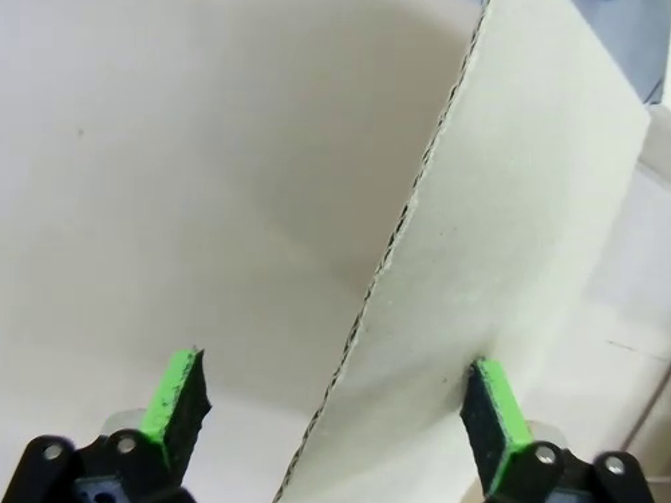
[request] What distance is the point at (638, 420) from the camera at? Answer in a sentence.
[reply] I'd estimate 34.7cm.
[request] how far away is the point at (513, 371) from the camera in this shot
Answer in a sentence.
[reply] It's about 15.8cm away.
[request] Is the gap between the camera and the point at (247, 373) smaller than 20cm?
[reply] No.
[request] I wonder if the point at (141, 468) is further away from the camera than the point at (624, 39).
[reply] No.
